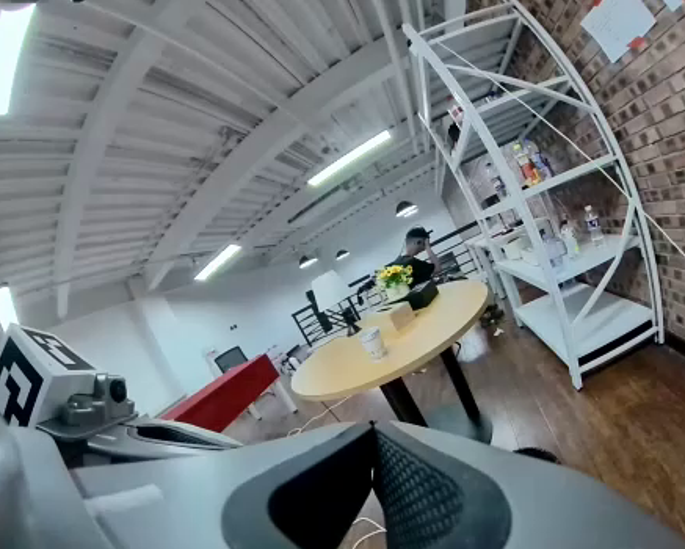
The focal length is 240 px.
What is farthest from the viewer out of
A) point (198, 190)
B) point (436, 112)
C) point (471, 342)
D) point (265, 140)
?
point (198, 190)

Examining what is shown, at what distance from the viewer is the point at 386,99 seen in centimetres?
255.9

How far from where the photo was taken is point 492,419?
89.4 centimetres

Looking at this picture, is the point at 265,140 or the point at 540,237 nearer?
the point at 540,237

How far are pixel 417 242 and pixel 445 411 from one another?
1.446 m

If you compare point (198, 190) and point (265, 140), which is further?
point (198, 190)

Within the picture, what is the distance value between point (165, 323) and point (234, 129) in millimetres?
3393

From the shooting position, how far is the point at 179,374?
11.477 feet

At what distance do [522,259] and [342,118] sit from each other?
2.517 meters

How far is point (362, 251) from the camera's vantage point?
5.047 metres

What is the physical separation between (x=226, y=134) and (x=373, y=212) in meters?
3.354

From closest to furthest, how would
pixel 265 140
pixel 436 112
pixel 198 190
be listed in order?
pixel 436 112 < pixel 265 140 < pixel 198 190

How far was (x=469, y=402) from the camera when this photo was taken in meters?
0.991

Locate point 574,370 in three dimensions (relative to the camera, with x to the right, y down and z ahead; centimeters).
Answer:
(104.2, 40.7, 70.5)

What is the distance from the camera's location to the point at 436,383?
1.522 metres

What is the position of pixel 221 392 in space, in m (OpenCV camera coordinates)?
(-1.056, 0.962, 1.786)

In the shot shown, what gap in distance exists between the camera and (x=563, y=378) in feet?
2.674

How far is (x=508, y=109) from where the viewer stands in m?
0.851

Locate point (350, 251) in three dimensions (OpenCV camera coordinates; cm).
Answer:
(16.2, -49.1, 512.7)

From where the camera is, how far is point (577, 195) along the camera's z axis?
38.90 inches

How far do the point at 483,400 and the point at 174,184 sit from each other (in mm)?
3451

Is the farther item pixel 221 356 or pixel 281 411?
pixel 221 356

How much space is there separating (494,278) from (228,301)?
16.890ft
